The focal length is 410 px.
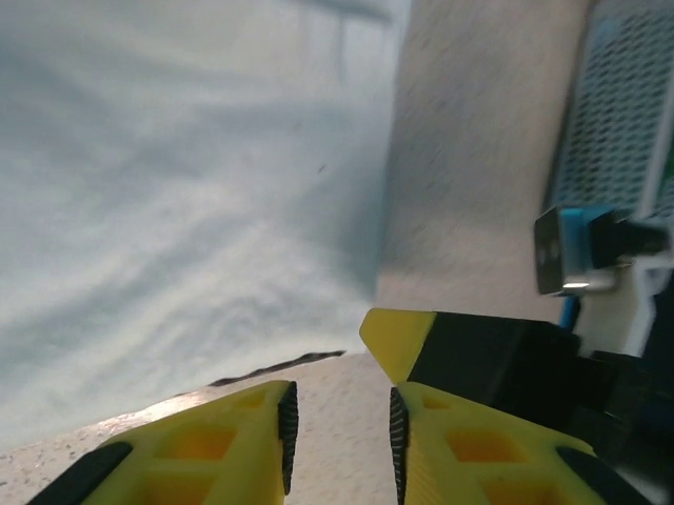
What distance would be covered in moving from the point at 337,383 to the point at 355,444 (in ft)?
0.21

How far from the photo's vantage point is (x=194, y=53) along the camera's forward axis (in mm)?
186

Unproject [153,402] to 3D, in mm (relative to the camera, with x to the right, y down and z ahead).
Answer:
(-91, 75, 202)

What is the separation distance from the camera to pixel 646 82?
1.312 ft

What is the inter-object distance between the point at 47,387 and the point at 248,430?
0.15 meters

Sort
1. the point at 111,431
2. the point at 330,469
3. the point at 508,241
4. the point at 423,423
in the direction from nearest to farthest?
the point at 423,423 → the point at 111,431 → the point at 330,469 → the point at 508,241

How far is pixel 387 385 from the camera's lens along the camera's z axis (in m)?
0.33

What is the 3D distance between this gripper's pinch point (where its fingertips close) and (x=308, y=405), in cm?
19.8

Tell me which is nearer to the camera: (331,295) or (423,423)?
(423,423)

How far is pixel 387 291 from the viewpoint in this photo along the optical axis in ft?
1.02

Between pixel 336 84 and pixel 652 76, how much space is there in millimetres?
351

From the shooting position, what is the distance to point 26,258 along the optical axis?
0.517 feet

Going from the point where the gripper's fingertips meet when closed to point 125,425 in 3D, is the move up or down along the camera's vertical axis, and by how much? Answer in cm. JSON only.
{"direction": "down", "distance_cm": 4.9}

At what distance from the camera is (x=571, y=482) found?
5.3 centimetres

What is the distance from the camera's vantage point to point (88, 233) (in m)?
0.17

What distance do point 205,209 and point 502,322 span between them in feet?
0.48

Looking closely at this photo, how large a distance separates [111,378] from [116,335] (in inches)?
0.81

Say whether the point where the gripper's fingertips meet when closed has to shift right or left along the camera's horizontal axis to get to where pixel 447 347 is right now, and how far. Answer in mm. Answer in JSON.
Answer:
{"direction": "right", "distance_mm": 42}

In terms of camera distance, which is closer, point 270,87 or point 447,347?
point 447,347

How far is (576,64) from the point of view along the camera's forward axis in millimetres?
470

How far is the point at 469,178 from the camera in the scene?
36.2 cm

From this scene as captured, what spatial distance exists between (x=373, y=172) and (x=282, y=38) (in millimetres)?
101

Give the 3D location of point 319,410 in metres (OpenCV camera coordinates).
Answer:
(-0.012, 0.111, 0.285)

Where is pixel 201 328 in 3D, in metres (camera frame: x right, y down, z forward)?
(-0.071, 0.040, 0.213)

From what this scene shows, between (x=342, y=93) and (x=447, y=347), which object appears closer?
(x=447, y=347)

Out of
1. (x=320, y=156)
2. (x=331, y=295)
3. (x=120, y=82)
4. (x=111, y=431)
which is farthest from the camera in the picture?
(x=331, y=295)

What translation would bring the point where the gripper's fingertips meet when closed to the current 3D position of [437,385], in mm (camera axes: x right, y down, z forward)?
(37, 17, 63)
